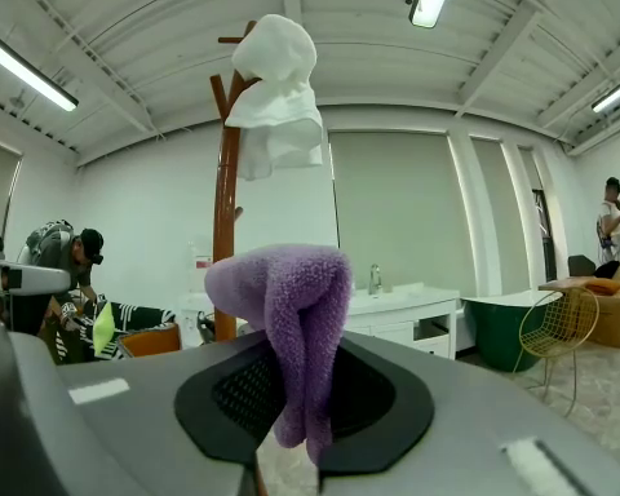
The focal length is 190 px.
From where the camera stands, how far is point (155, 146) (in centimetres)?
189.1

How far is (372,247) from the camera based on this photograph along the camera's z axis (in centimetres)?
169.8

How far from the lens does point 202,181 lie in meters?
1.809

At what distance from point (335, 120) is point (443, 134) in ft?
4.499

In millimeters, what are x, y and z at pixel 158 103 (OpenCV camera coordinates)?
(-1736, -1604, 1535)

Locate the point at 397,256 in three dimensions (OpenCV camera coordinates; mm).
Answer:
(794, 83, 1691)

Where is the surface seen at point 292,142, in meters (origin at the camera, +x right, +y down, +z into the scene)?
(-0.028, -0.166, 0.282)

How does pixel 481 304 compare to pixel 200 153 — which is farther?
pixel 200 153

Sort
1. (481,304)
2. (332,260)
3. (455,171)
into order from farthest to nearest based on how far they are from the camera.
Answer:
(455,171) → (481,304) → (332,260)

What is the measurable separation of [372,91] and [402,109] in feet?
1.535

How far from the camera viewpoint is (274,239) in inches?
67.28

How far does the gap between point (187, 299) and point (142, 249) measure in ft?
3.238

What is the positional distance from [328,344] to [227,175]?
30.0 centimetres

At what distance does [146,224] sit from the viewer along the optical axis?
179.4cm

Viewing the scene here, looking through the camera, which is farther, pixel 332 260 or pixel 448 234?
pixel 448 234

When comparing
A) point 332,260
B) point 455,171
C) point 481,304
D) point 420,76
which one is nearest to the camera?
point 332,260

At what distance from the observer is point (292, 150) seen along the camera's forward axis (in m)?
0.286

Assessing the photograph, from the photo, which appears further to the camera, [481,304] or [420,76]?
[420,76]

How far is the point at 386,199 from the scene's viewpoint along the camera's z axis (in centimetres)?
175.6

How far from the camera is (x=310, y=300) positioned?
0.075m

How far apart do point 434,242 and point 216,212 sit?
198.0 cm

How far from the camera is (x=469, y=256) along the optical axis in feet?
5.639

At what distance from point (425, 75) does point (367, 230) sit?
181.9 centimetres
